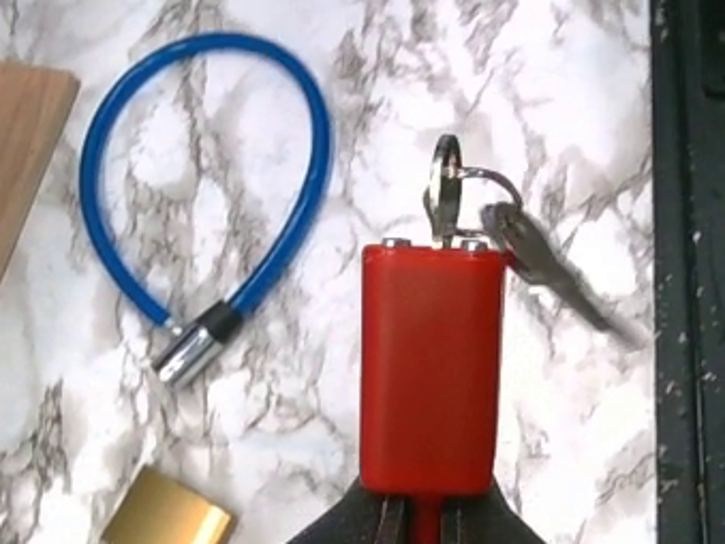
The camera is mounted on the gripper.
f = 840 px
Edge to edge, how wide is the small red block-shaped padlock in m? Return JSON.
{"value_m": 0.017}
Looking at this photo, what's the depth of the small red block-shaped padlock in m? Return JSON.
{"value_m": 0.101}
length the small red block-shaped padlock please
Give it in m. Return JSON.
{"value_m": 0.030}
